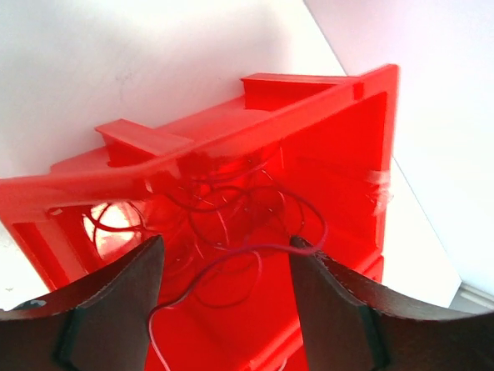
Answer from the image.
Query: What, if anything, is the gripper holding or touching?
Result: The gripper appears to have a thin, reddish, cord-like strand at its fingers.
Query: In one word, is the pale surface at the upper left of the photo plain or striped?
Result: Plain
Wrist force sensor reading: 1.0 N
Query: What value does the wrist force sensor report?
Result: 1.0 N
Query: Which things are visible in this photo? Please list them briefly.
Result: A red plastic container, thin reddish strands, dark gripper fingers and a pale surface
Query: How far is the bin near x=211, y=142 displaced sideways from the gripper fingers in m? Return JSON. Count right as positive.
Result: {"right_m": -0.003}
